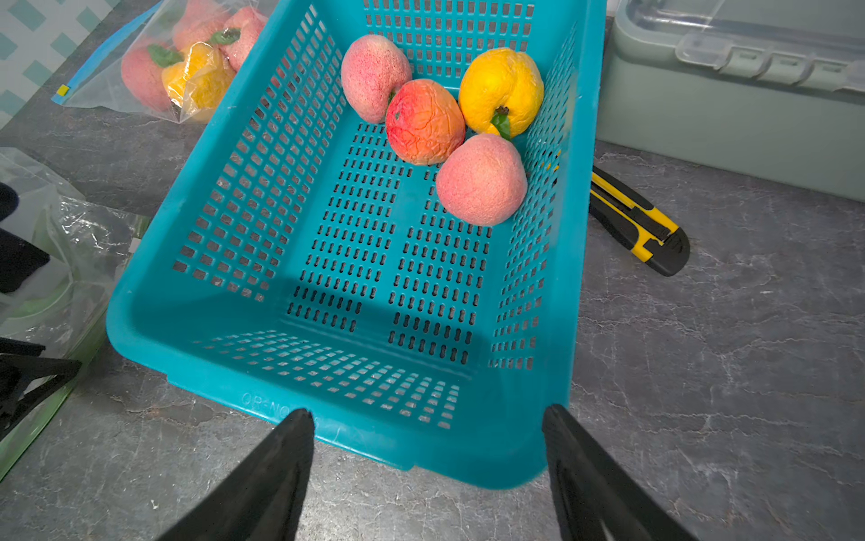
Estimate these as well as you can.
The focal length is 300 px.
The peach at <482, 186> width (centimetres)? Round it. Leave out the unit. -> 6
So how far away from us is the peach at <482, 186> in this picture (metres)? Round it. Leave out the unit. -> 0.23
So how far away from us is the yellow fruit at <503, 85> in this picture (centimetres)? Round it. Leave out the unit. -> 26
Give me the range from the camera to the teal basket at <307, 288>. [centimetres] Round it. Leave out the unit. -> 28
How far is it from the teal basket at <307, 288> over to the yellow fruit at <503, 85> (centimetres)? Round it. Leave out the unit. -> 24
